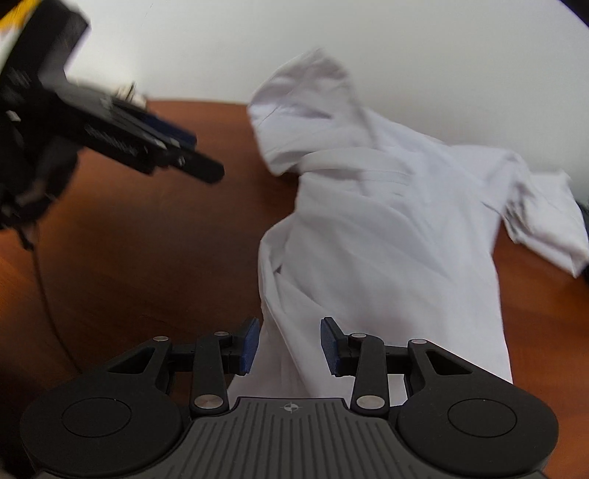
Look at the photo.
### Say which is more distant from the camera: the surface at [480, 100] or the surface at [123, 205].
surface at [480, 100]

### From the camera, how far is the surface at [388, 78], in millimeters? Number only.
401

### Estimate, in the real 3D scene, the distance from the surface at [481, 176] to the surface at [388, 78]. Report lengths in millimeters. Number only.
238

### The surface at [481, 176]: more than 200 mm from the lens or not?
Yes

